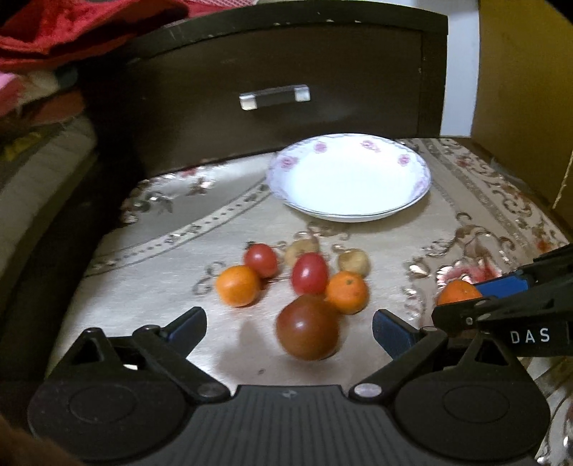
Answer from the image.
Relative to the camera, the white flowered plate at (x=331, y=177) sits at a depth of 31 centimeters.
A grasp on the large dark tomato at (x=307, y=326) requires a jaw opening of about 4 centimeters.
